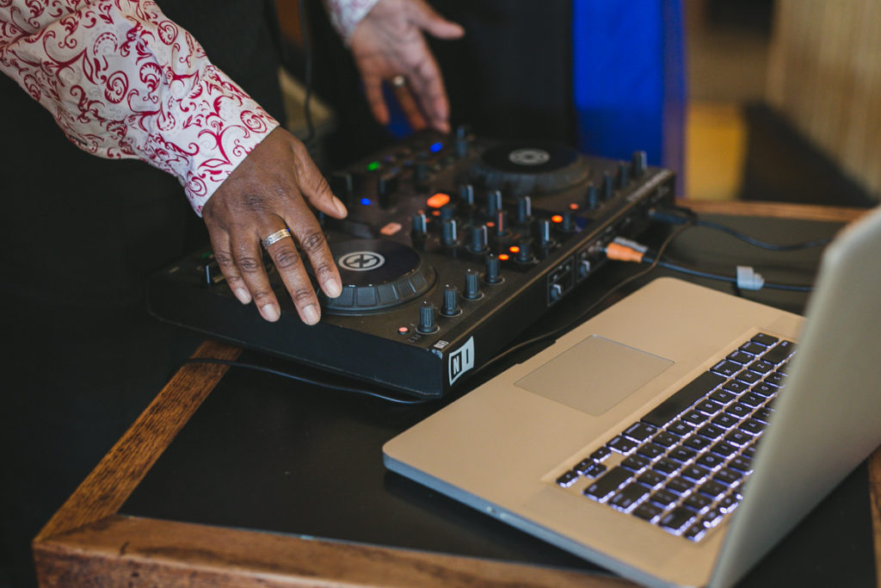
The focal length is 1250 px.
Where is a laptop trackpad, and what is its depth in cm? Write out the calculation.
Location: (594, 374)
Opposite edges: (514, 384), (671, 362)
Span in pixels = sqrt((671 - 514)^2 + (384 - 362)^2) = 159 px
Real span: about 11.6 cm
Depth = focal length * real span / span in pixels = 1250 * 11.6 / 159 = 91.2 cm
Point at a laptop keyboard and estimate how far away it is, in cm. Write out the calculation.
Location: (692, 444)
Opposite edges: (618, 510), (794, 351)
Span in pixels = sqrt((794 - 618)^2 + (510 - 351)^2) = 237 px
Real span: about 15.4 cm
Depth = focal length * real span / span in pixels = 1250 * 15.4 / 237 = 81.2 cm
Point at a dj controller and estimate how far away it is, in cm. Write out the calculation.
Location: (436, 257)
Opposite edges: (169, 321), (672, 176)
Span in pixels = sqrt((672 - 169)^2 + (321 - 176)^2) = 523 px
Real span: about 42.7 cm
Depth = focal length * real span / span in pixels = 1250 * 42.7 / 523 = 102.1 cm
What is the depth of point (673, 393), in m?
0.877
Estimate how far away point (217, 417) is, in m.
0.914
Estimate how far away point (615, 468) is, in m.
0.802
